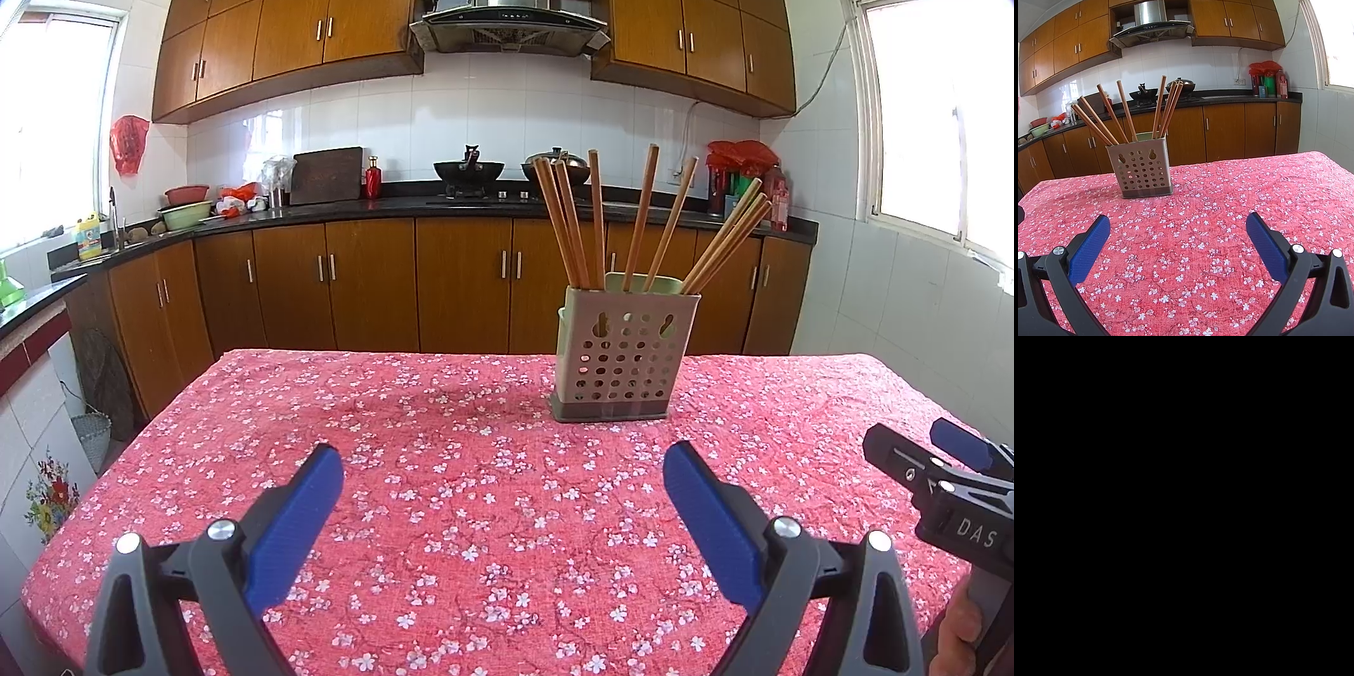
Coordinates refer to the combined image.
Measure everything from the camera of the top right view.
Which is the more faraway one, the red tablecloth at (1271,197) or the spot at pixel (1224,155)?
spot at pixel (1224,155)
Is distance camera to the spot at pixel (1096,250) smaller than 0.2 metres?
yes
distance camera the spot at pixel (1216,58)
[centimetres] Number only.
170.4
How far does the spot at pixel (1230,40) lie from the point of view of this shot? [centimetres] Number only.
139.2
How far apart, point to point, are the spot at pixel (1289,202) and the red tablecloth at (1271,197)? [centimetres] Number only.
4.4
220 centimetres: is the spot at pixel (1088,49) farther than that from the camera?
no
